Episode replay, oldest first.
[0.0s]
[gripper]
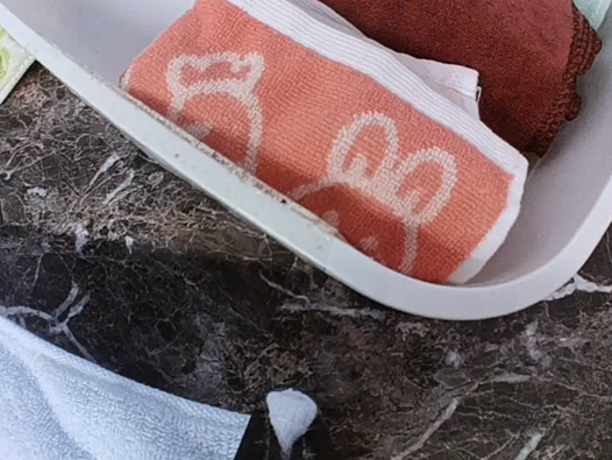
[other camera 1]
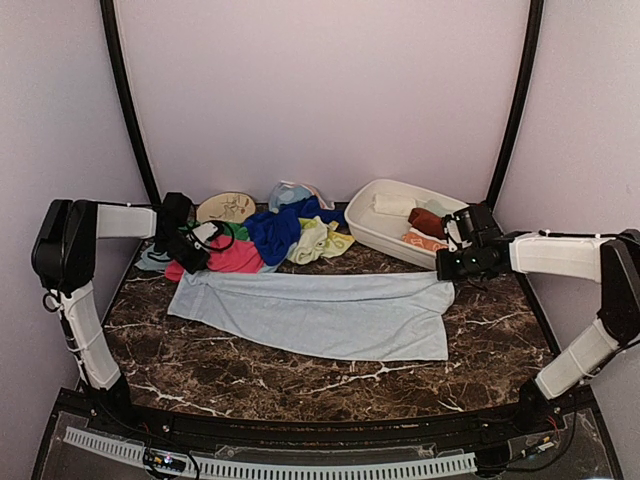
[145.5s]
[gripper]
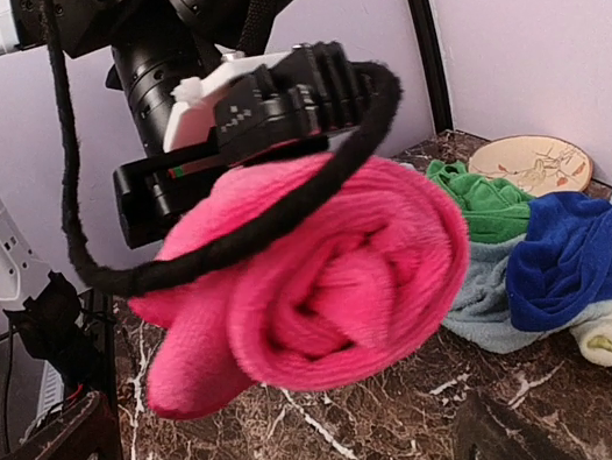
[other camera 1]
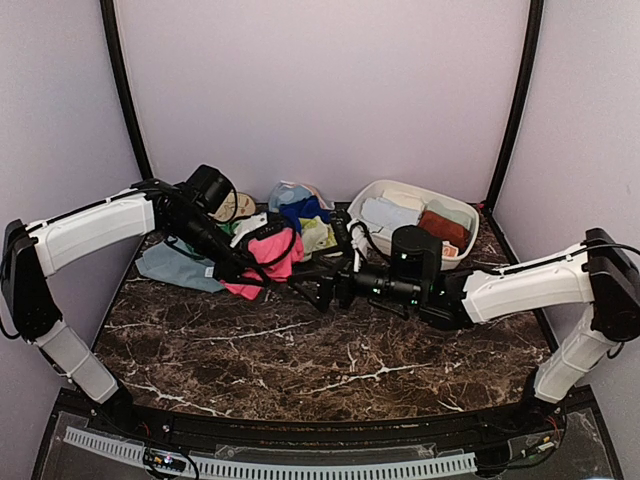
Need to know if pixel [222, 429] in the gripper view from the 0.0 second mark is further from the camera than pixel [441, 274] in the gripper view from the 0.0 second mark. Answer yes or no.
yes
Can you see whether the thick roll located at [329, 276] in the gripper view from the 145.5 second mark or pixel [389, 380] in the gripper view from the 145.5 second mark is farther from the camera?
Measured from the camera, the farther of the thick roll located at [329, 276] in the gripper view from the 145.5 second mark and pixel [389, 380] in the gripper view from the 145.5 second mark is pixel [389, 380] in the gripper view from the 145.5 second mark.
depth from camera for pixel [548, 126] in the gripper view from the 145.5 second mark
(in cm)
Pixel [548, 126] in the gripper view from the 145.5 second mark lies at roughly 56.0cm from the camera.
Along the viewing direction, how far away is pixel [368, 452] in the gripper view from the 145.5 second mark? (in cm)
The distance from the camera to pixel [368, 452] in the gripper view from the 145.5 second mark is 29.5cm.
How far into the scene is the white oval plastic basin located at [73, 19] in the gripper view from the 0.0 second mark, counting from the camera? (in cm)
Along the camera's viewing axis, the white oval plastic basin located at [73, 19] in the gripper view from the 0.0 second mark is 20.9cm out.
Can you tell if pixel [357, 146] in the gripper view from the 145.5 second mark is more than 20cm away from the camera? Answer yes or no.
no
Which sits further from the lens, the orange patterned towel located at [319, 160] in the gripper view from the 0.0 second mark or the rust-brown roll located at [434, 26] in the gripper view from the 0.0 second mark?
Depth comparison of the rust-brown roll located at [434, 26] in the gripper view from the 0.0 second mark and the orange patterned towel located at [319, 160] in the gripper view from the 0.0 second mark: the farther is the rust-brown roll.
